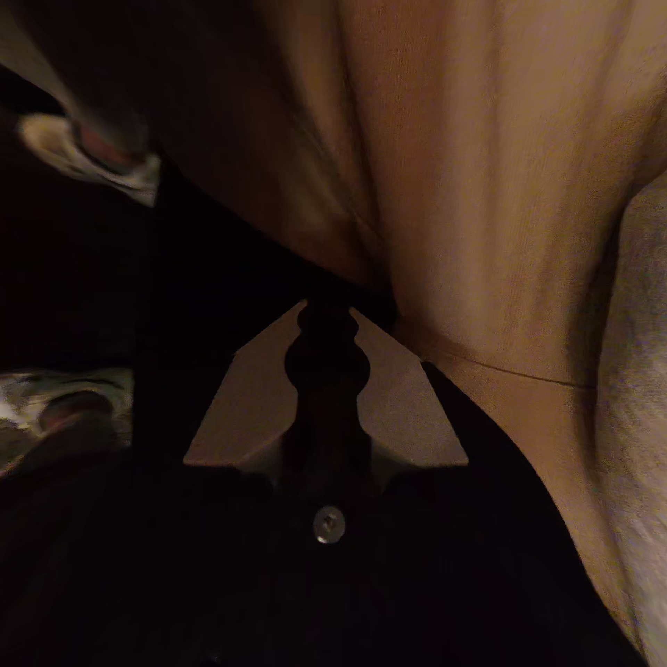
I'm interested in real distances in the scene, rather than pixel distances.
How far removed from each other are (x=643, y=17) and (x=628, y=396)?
10.1 centimetres

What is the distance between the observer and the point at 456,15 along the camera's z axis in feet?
0.243

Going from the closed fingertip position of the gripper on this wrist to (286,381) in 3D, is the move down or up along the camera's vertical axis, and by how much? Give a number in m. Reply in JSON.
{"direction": "down", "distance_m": 0.029}

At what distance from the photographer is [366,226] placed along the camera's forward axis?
0.437ft

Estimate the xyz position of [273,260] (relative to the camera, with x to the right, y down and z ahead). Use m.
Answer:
(-0.036, -0.043, 0.167)

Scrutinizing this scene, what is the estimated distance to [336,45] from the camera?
0.291ft

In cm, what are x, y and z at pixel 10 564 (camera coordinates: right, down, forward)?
(-17.4, 12.5, 15.1)

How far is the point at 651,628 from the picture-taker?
89mm

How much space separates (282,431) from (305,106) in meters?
0.114

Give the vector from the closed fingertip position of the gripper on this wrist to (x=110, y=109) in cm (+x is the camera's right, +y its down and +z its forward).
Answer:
(-12.3, -10.9, 0.2)

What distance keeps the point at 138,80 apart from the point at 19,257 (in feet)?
2.035

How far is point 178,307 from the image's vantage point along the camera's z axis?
19.0 cm

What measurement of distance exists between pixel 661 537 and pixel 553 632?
0.263 feet

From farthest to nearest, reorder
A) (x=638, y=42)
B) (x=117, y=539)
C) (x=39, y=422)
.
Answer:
(x=39, y=422)
(x=638, y=42)
(x=117, y=539)

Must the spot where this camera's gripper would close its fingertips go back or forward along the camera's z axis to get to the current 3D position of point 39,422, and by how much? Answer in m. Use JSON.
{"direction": "forward", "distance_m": 0.358}

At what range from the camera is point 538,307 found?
11.0 centimetres

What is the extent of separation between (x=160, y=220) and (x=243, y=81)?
0.107 m

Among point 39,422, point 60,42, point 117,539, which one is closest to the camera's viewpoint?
point 117,539

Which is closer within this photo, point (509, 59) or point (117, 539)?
point (117, 539)

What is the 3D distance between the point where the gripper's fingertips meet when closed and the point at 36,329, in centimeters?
66.9

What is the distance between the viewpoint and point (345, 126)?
104 millimetres

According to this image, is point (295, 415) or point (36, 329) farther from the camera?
point (36, 329)

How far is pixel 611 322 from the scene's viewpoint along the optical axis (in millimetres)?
91

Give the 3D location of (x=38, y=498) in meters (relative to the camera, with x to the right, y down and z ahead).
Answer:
(-0.196, 0.110, 0.186)

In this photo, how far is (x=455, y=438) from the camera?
6.9 centimetres

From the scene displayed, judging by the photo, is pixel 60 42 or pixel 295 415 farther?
pixel 60 42

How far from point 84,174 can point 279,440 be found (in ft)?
2.281
